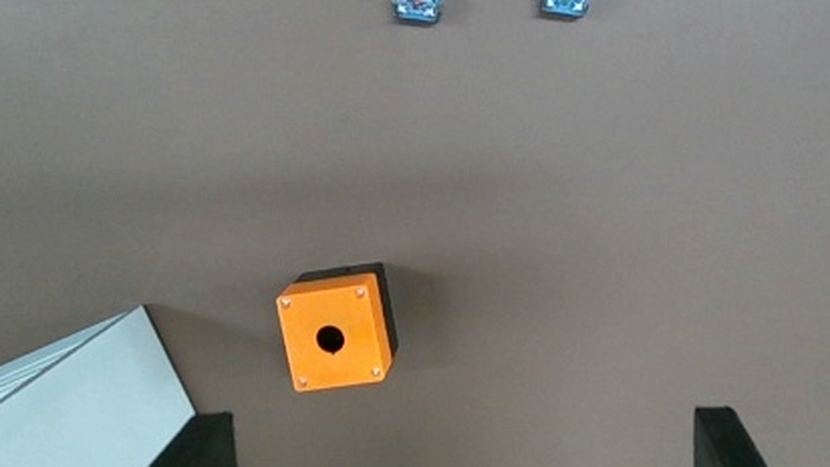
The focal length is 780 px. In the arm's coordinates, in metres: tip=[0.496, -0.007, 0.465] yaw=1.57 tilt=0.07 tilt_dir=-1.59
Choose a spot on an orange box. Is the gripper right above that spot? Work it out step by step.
Orange box: at (335, 313)
Going straight down, the gripper lands at: (535, 147)
Offset right in the picture ≈ -0.150 m
Offset up in the picture ≈ -0.117 m
Picture right, in the arm's axes = (cos(yaw), sin(yaw)) = (cos(1.57), sin(1.57)) = (0.001, 1.000)
Picture up, in the arm's axes = (-sin(yaw), cos(yaw)) = (-1.000, 0.001)
Move = offset right × picture right + offset up × picture up = -0.150 × (0.001, 1.000) + (-0.117) × (-1.000, 0.001) = (0.117, -0.150) m
Target = tip + move = (0.496, -0.007) + (0.117, -0.150) = (0.613, -0.157) m
Length of the move = √(0.117² + (-0.150)²) = 0.190 m
Lined up (within 0.02 m)? 0.190 ≥ 0.02, so no
